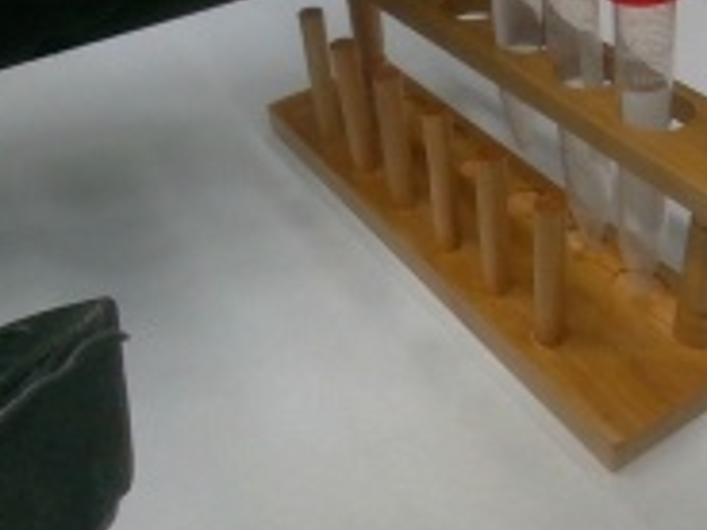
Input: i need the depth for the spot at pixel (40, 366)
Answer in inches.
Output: 3.0 inches from the camera.
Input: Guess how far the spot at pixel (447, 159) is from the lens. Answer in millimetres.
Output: It's 284 millimetres away.
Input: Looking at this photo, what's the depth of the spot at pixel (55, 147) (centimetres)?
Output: 42.9 centimetres, roughly.
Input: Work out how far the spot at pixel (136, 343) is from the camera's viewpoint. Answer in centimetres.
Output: The spot at pixel (136, 343) sits about 31.6 centimetres away.
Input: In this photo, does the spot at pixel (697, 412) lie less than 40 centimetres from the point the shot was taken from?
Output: Yes.
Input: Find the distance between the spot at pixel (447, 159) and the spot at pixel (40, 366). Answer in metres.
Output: roughly 0.221 metres
